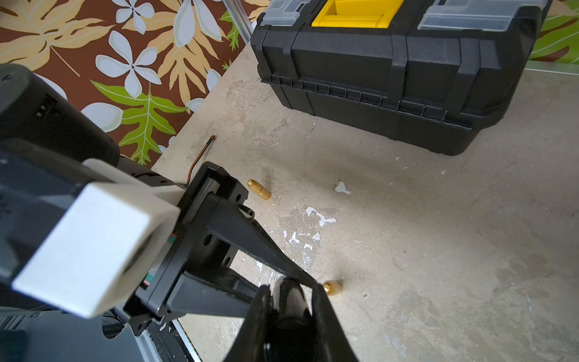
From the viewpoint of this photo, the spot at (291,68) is 37 cm away.
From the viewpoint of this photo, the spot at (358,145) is 41 cm away.
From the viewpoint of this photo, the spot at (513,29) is 20 cm away.
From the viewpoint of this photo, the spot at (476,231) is 29 cm away.
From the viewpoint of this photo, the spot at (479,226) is 29 cm away.
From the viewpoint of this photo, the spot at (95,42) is 49 cm away.
